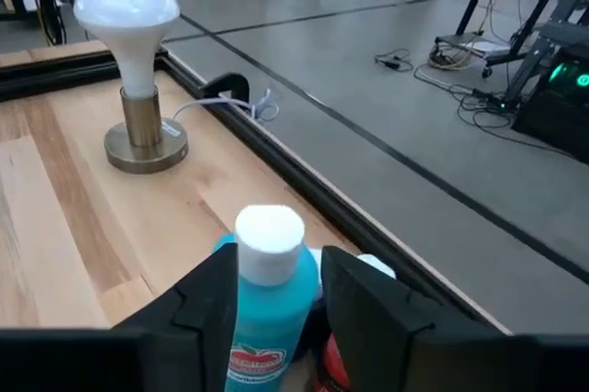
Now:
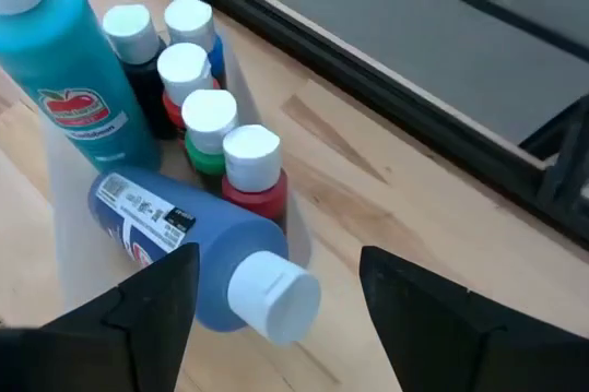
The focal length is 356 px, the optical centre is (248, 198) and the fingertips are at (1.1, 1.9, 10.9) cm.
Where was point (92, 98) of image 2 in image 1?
[279, 356]
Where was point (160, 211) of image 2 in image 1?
out of view
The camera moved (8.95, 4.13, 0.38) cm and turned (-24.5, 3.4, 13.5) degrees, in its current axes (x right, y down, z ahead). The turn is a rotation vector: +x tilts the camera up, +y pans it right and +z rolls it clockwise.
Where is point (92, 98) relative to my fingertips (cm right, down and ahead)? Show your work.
Match in image 1: (279, 356)
Lens distortion: small
Without the rotation = (279, 356) rotated by (24.5, -3.4, -13.5) degrees = (272, 187)
Shift in x = 272 - 92 = 180 px
Pixels from centre = 272 - 248 = 24 px
Depth = (focal length * move right - pixels from centre * move ahead) / shift = (356 * 8.95 - 24 * 0.38) / 180 = (3186.2 - 9.12) / 180 = 3177.08 / 180 = 17.7 cm
Right of the camera = (x - centre x) * depth / focal length = (92 - 248) * 17.7 / 356 = -7.8 cm
Down from the camera = (y - centre y) * depth / focal length = (98 - 198) * 17.7 / 356 = -5.0 cm
From the fingertips = (right, down, depth) - fingertips = (-7.8, -5.0, 17.7) - (1.1, 1.9, 10.9) = (-8.9, -6.9, 6.8) cm
Between the fingers? no
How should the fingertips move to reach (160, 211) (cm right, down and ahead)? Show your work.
Match in image 1: out of view, so can't triangulate
Depth by eye: about 16.1 cm
Right of the camera = (x - centre x) * depth / focal length = (160 - 248) * 16.1 / 356 = -4.0 cm
Down from the camera = (y - centre y) * depth / focal length = (211 - 198) * 16.1 / 356 = 0.6 cm
From the fingertips = (right, down, depth) - fingertips = (-4.0, 0.6, 16.1) - (1.1, 1.9, 10.9) = (-5.1, -1.3, 5.2) cm
Between the fingers? no
